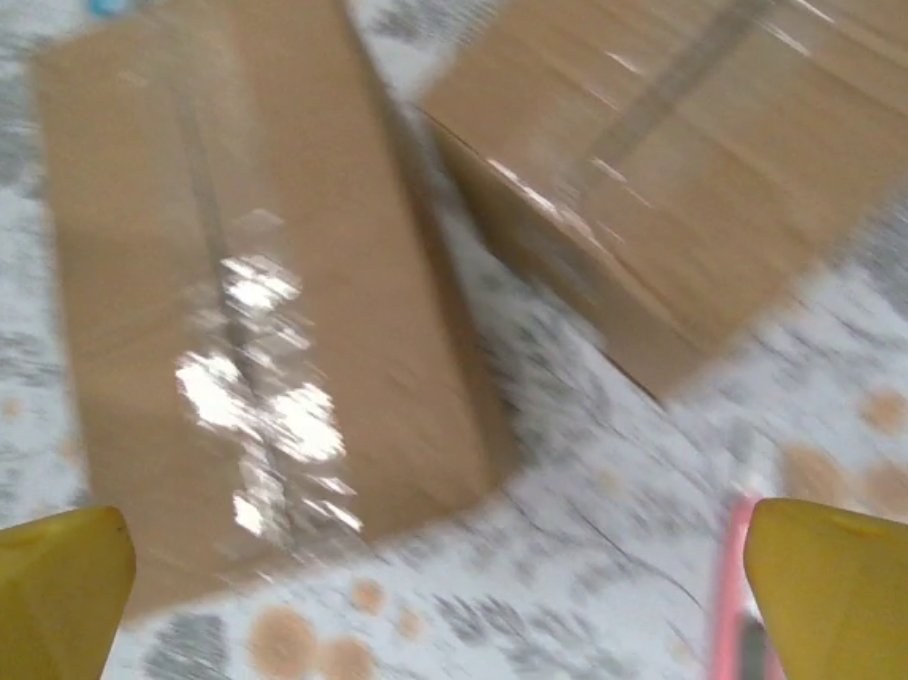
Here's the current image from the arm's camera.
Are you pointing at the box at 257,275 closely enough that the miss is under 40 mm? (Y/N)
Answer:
N
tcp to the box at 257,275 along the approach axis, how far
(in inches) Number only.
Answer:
5
